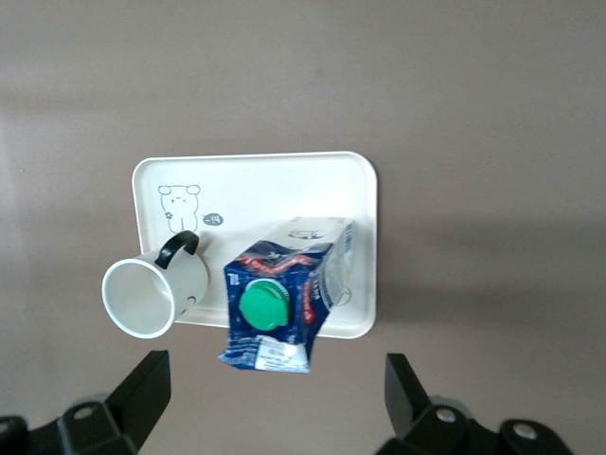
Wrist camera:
Carrying the green cap at 263,300 to the cup means a horizontal move to the left in the frame.
In distance from the camera, the green cap at 263,300 compared with the cup is closer.
